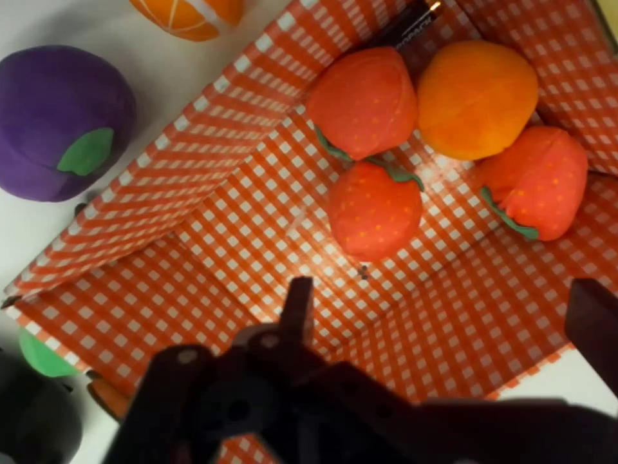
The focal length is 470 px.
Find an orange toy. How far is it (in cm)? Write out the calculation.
Position in the image: (477, 81)
Opposite edges: (418, 100), (537, 100)
Span in pixels = 537 - 418 = 119 px
Physical span ≈ 5.4 cm
Depth = focal length * physical span / span in pixels = 470 * 5.4 / 119 = 21.3 cm
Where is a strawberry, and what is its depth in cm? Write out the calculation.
Position in the image: (374, 202)
Opposite edges: (354, 257), (391, 167)
Span in pixels = sqrt((391 - 354)^2 + (257 - 167)^2) = 97 px
Physical span ≈ 5.0 cm
Depth = focal length * physical span / span in pixels = 470 * 5.0 / 97 = 24.2 cm
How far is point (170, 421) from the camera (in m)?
0.09
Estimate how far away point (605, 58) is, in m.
0.18
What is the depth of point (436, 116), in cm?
22.2
